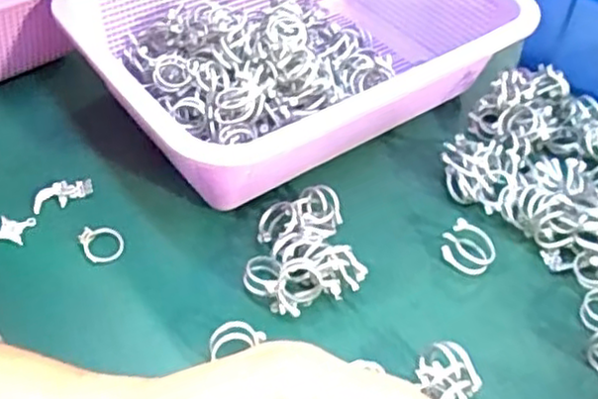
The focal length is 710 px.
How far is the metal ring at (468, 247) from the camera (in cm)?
38.3
